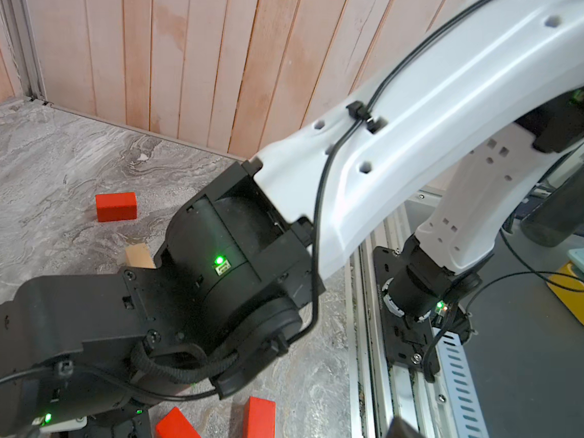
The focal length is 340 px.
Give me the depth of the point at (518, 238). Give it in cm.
79.3 cm
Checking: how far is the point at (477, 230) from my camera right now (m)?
0.410 m
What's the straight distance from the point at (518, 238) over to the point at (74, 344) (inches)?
33.4 in
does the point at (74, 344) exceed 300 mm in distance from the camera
no
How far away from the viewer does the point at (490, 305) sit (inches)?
24.9 in
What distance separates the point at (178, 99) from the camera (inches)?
27.3 in
